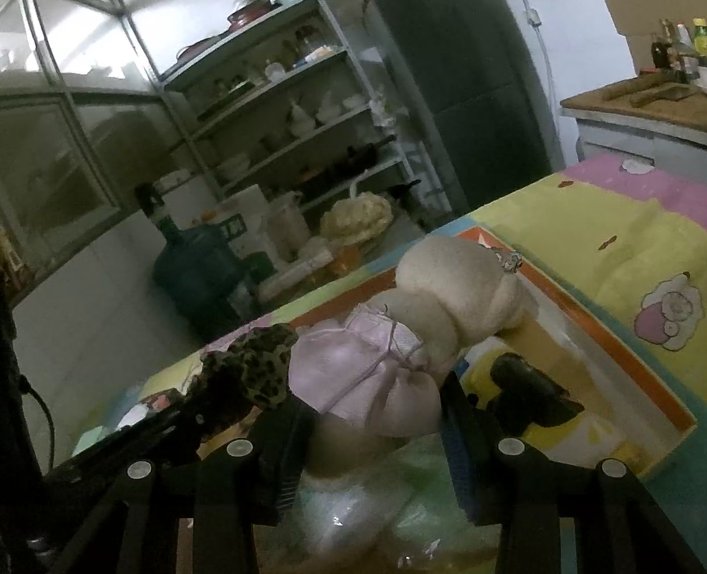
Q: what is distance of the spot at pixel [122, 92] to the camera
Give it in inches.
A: 48.9
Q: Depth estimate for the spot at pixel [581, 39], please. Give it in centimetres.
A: 102.8
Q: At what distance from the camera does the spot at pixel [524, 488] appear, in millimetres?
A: 57
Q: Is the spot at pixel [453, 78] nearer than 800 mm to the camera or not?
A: Nope
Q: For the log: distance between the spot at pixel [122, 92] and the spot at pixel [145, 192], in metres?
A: 0.946
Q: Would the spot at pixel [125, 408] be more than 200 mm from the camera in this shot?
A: Yep
